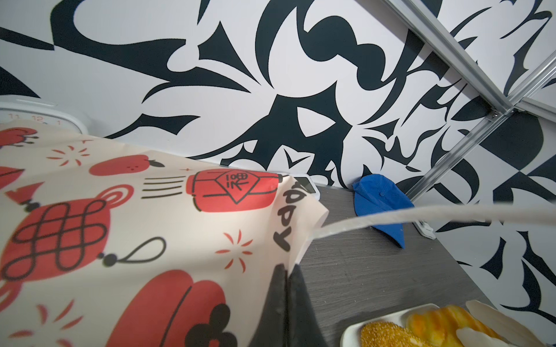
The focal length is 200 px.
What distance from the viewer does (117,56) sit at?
0.30m

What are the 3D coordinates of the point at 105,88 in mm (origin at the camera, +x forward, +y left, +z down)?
(324, 282, -130)

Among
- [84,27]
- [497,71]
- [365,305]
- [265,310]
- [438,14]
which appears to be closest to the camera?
[265,310]

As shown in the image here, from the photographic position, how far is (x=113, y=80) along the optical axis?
0.32 meters

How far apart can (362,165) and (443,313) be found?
0.39 m

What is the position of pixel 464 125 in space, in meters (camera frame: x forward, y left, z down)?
(0.628, -0.631, -0.152)

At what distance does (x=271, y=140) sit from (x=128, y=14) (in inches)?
12.26

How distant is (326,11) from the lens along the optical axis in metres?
0.33

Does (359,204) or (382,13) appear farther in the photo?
(359,204)

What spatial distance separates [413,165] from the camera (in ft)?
2.30

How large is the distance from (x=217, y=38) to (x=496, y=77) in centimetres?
75.3

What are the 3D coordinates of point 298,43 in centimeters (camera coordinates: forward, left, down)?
(35.2, -3.8, -22.7)

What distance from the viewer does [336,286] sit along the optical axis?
35.1 cm

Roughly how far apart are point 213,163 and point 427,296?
0.57 m

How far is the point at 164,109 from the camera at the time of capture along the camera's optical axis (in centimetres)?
36.8

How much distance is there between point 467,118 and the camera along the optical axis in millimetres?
609

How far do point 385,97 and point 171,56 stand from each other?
0.48 metres

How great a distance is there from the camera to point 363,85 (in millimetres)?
443

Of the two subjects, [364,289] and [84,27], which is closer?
[84,27]

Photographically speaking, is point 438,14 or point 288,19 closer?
point 288,19

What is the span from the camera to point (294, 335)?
6.2 cm

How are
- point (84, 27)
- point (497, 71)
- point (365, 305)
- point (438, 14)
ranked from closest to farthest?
1. point (84, 27)
2. point (365, 305)
3. point (438, 14)
4. point (497, 71)

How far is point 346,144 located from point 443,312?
1.247 feet
